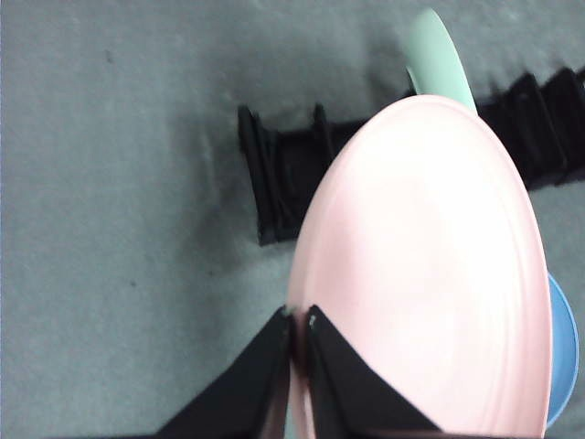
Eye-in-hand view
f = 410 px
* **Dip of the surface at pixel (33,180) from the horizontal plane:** 0°
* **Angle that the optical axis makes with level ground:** 75°
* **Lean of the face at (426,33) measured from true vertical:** 19°
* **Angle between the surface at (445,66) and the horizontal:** 55°
